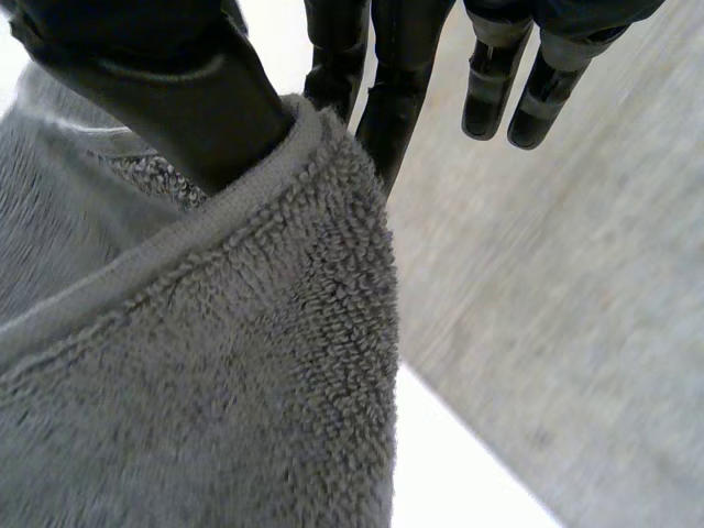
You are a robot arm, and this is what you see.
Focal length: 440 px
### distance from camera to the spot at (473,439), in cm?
65.6cm.

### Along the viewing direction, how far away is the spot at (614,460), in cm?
Approximately 55.8cm.

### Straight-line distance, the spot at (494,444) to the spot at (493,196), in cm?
Best guess: 38.2cm.

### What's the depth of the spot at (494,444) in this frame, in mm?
The spot at (494,444) sits about 650mm away.

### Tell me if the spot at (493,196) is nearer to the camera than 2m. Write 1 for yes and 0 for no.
1

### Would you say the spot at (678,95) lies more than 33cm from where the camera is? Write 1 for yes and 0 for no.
1

